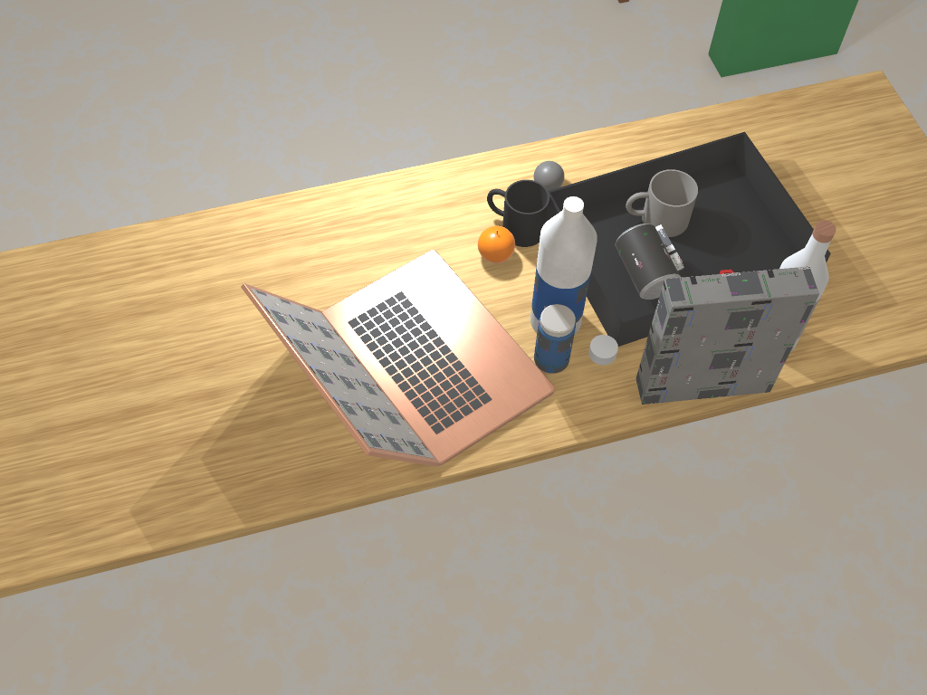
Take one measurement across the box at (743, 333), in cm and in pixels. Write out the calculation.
Actual size ≈ 23.2 cm
Edge pixels: (646, 342), (801, 328)
Apparent size = √((801 - 646)² + (342 - 328)²) = 156 px
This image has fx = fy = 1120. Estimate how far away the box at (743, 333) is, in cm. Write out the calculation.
Depth = focal length · actual size / apparent size = 1120 · 23.2 / 156 = 166.6 cm
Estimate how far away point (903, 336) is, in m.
1.913
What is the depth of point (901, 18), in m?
3.307
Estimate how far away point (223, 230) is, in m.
2.011
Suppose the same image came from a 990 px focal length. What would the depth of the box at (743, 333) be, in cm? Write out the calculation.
Depth = focal length · actual size / apparent size = 990 · 23.2 / 156 = 147.2 cm
